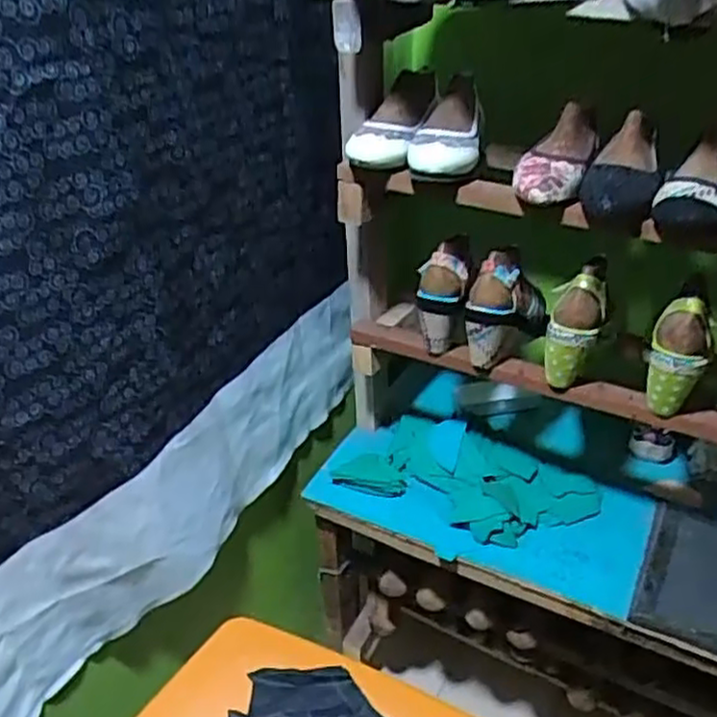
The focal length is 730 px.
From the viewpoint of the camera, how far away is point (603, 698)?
1285mm

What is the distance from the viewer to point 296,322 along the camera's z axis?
1144 millimetres

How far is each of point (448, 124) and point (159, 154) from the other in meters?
0.380

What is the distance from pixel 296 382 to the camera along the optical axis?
1209mm

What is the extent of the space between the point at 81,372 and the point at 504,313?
539 millimetres

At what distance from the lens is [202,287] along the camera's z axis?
2.949 feet

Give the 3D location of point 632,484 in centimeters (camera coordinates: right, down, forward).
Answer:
(46.6, 21.5, 123.6)

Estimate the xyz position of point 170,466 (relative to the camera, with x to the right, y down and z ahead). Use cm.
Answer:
(-23.4, 13.5, 89.8)

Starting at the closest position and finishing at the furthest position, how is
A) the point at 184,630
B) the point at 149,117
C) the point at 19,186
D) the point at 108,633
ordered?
the point at 19,186 < the point at 149,117 < the point at 108,633 < the point at 184,630

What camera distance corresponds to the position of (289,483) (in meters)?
1.299

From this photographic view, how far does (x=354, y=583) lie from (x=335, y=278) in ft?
2.036

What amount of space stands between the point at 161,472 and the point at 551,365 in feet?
1.692

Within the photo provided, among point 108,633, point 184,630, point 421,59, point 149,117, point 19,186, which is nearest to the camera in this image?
point 19,186

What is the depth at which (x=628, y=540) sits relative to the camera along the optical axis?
1096 millimetres

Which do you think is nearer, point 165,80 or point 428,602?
point 165,80

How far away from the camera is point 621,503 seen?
1.175m

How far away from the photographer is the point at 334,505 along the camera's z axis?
1.158m

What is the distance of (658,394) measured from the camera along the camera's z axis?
0.924 metres

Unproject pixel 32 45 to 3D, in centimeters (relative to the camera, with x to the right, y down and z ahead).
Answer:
(-26.5, -25.3, 60.4)

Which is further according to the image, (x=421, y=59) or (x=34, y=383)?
(x=421, y=59)

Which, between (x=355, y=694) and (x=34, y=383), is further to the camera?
(x=355, y=694)

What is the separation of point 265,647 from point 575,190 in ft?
2.083

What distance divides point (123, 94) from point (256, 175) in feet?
0.897
